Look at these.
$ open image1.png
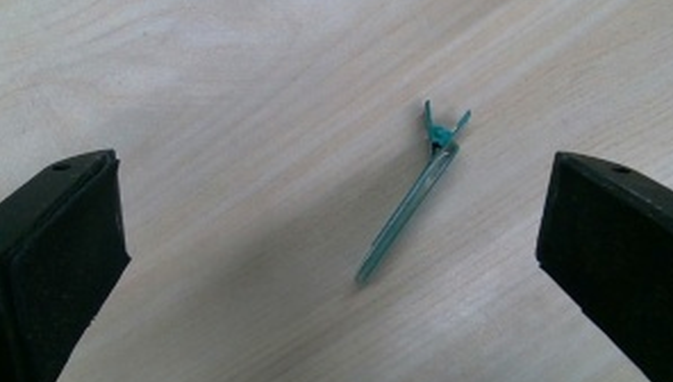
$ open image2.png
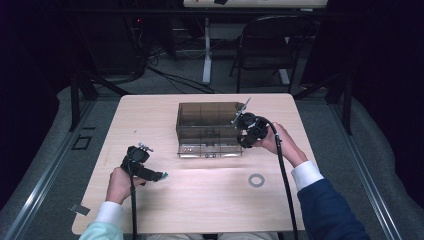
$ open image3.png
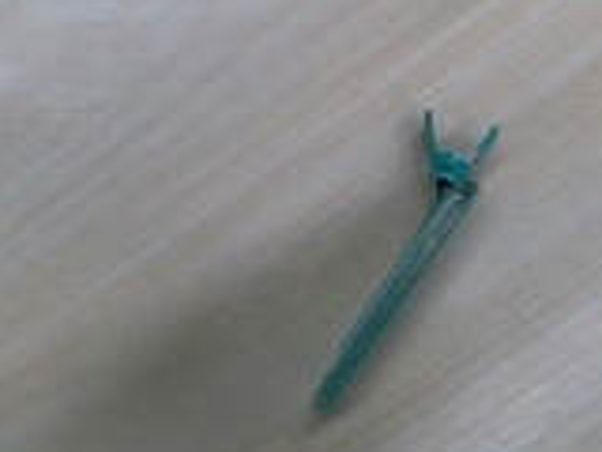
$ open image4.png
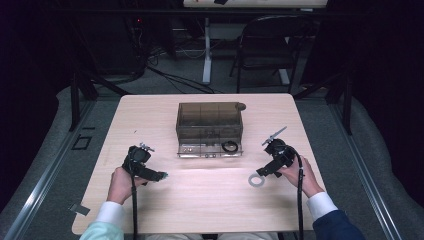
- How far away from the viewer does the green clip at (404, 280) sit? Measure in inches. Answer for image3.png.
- Roughly 5.1 in from the viewpoint.
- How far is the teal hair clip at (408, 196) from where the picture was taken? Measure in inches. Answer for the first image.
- Estimated at 5.4 in.
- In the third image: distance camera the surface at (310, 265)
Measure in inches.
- Looks like 5.6 in.
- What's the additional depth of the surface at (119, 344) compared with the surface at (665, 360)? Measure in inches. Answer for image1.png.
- Estimated 2.1 in.
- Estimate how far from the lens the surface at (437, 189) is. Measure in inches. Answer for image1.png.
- Estimated at 5.7 in.
